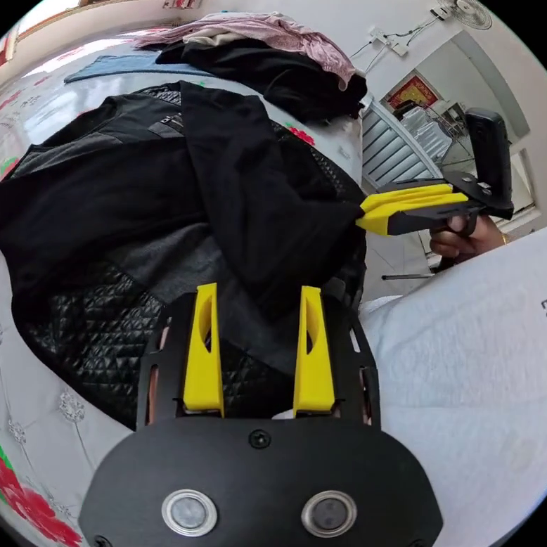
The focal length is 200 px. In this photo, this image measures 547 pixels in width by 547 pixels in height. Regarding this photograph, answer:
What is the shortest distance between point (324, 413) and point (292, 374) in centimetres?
17.1

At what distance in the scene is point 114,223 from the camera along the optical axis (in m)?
0.178

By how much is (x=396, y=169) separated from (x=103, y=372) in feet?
8.257

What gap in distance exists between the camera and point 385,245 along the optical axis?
2.269 meters

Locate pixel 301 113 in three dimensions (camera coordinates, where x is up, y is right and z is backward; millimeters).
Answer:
(471, 86, -474)

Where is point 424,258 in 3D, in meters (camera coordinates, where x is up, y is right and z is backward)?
(0.282, 2.487, -2.727)

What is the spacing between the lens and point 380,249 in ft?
7.155

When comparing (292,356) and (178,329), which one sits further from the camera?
(292,356)

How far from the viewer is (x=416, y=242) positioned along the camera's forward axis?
9.085 feet

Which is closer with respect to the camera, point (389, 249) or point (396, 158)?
point (396, 158)

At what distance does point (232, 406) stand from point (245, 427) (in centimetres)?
16.9

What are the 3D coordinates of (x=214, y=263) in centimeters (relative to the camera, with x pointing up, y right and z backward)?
(1.3, -7.0, -22.8)

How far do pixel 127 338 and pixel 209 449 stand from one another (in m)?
0.182

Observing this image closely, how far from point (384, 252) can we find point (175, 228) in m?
2.488

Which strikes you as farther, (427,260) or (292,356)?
(427,260)

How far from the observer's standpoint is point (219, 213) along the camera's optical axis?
0.237m

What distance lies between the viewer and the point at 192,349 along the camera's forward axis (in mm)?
75

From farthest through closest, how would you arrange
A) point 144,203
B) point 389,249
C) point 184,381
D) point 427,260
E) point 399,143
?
point 427,260 > point 389,249 > point 399,143 > point 144,203 > point 184,381

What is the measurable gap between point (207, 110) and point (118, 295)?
0.367 metres

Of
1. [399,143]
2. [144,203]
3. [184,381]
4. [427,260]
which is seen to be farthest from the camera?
[427,260]

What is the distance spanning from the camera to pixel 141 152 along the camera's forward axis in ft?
0.718

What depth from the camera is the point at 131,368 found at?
15.1cm

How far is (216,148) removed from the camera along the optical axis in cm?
26.4
